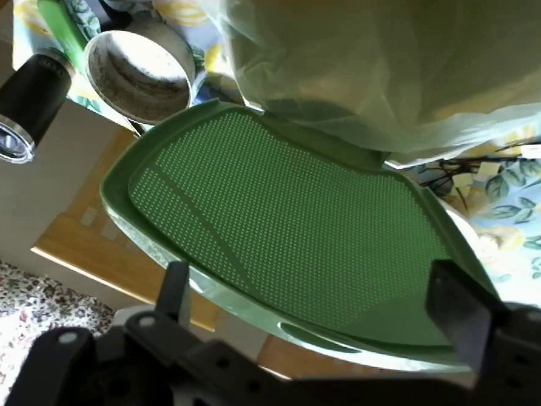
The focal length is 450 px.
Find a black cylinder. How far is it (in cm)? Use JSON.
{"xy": [29, 103], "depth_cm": 64.1}
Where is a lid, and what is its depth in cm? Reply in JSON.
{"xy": [292, 218], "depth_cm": 31.4}
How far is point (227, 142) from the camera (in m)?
0.335
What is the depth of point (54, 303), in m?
1.291
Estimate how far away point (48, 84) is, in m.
0.657
